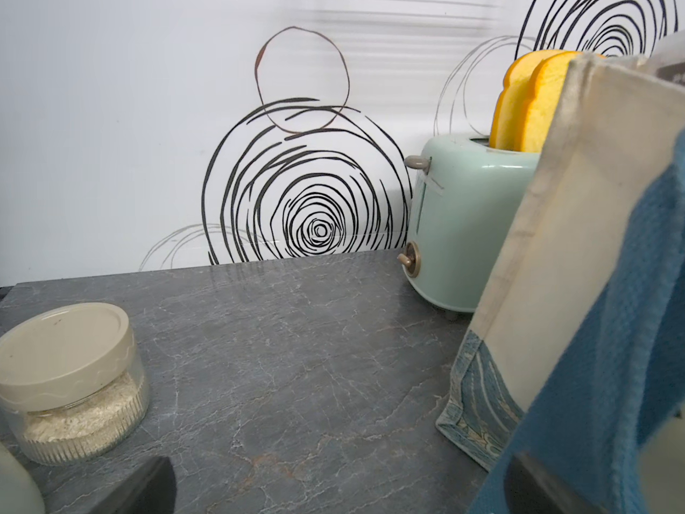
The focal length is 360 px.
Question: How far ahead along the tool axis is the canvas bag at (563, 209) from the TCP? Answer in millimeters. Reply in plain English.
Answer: The fingertips would draw level with the canvas bag at (563, 209) after a forward move of 98mm.

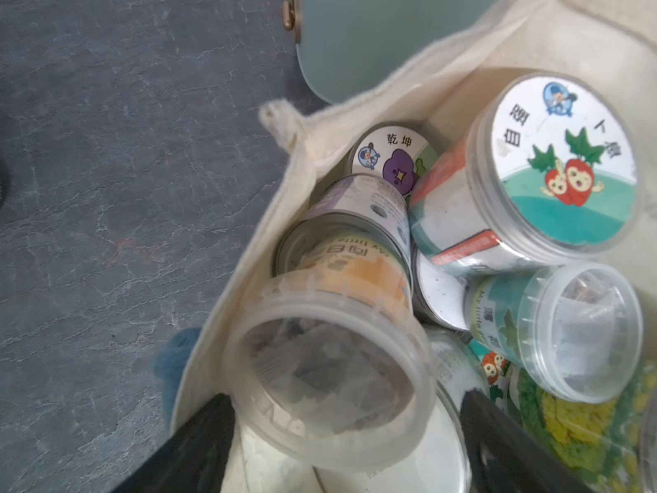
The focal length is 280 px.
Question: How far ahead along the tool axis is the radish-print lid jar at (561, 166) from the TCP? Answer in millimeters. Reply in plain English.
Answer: The fingertips would draw level with the radish-print lid jar at (561, 166) after a forward move of 61mm.

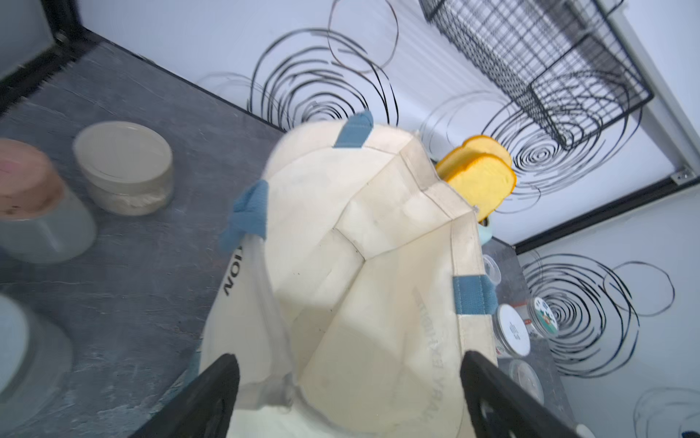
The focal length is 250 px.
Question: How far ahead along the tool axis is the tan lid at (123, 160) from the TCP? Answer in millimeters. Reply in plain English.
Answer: The fingertips would draw level with the tan lid at (123, 160) after a forward move of 197mm.

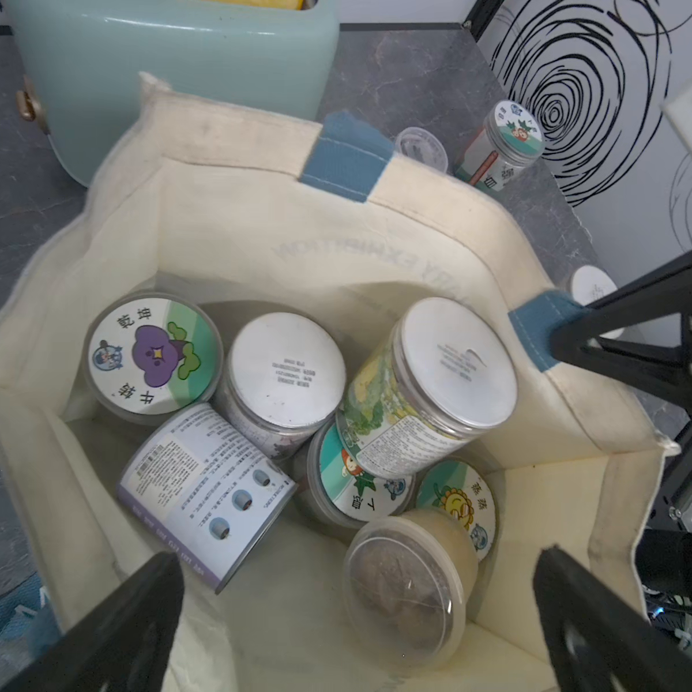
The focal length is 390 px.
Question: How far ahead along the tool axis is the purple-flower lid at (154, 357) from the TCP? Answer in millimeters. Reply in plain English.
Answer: The fingertips would draw level with the purple-flower lid at (154, 357) after a forward move of 135mm.

